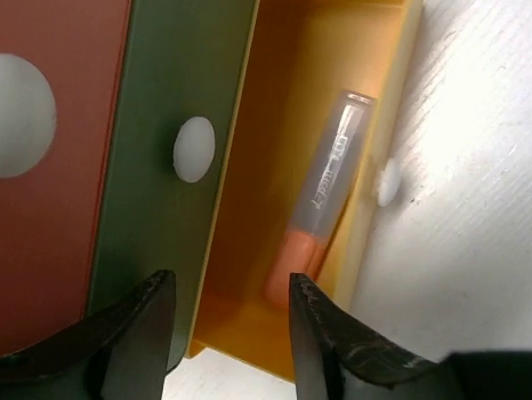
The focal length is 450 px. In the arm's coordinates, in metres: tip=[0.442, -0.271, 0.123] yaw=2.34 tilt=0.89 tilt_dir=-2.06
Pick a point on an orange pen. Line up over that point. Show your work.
Orange pen: at (329, 182)
Going straight down, the gripper lands at: (296, 256)
Offset right in the picture ≈ 0.016 m
Offset up in the picture ≈ 0.038 m
Picture right, in the arm's axes = (cos(yaw), sin(yaw)) = (cos(2.34), sin(2.34)) = (-0.696, 0.718)
Picture up, in the arm's axes = (-sin(yaw), cos(yaw)) = (-0.718, -0.696)
Move = offset right · picture right + offset up · picture up = 0.016 · (-0.696, 0.718) + 0.038 · (-0.718, -0.696) = (-0.038, -0.015) m
Target = tip + move = (0.442, -0.271) + (-0.038, -0.015) = (0.404, -0.286) m
Distance to move = √((-0.038)² + (-0.015)²) = 0.041 m
Lined up already (within 0.02 m)? 0.041 ≥ 0.02, so no
